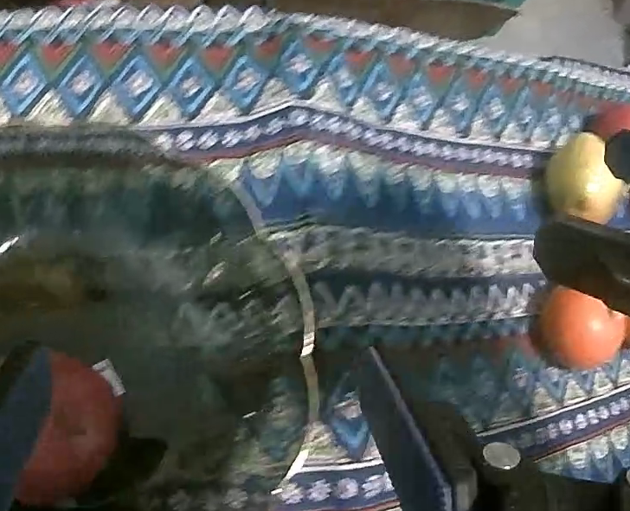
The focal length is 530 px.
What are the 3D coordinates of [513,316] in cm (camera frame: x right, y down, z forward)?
(13.9, 4.4, 34.9)

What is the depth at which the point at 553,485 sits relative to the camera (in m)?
0.078

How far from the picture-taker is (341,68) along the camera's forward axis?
0.344 metres

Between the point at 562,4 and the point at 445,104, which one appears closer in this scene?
the point at 445,104

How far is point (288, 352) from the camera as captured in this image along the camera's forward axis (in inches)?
9.43

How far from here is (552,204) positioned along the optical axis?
384mm

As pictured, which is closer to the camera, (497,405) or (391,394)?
(391,394)

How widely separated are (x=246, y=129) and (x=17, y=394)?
0.833 feet

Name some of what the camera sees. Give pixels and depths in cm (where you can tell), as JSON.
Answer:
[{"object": "red apple", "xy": [76, 437], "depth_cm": 18.8}, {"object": "clear glass plate", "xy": [206, 249]}]

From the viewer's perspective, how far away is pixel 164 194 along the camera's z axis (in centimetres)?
25.8

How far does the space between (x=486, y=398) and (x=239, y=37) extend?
285 millimetres

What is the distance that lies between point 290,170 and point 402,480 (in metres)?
0.231

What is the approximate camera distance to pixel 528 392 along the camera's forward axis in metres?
0.330

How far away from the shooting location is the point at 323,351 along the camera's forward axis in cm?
26.6

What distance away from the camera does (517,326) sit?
0.348 m

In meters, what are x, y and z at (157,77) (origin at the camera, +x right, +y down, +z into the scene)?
(-0.098, -0.114, 0.314)

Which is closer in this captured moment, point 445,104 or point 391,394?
point 391,394

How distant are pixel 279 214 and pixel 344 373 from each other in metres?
0.094
